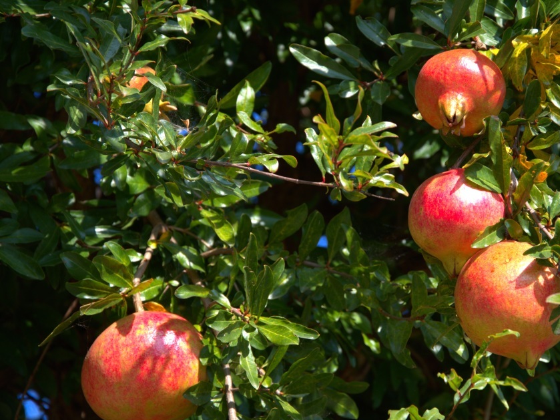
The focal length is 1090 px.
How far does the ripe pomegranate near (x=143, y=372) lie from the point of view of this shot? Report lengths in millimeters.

815 millimeters

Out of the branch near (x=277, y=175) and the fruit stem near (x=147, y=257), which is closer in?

the branch

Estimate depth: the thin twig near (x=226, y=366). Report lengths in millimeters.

873 millimeters

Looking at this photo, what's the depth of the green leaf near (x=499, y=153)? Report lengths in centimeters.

77.2 centimeters

